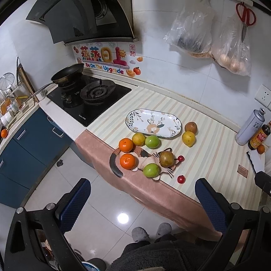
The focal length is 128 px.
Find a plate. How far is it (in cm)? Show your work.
Location: (153, 123)
Edges: (125, 118), (182, 128)
Span in pixels = √((182 - 125)² + (128 - 118)²) = 58 px
True span ≈ 28.3 cm
Distance = focal length · true span / span in pixels = 128 · 28.3 / 58 = 62.5 cm
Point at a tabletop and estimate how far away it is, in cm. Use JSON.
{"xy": [208, 146], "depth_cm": 56.6}
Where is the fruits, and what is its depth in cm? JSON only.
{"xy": [152, 142], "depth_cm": 53.2}
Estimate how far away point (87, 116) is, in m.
0.685
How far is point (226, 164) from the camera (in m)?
0.507
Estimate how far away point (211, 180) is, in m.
0.472
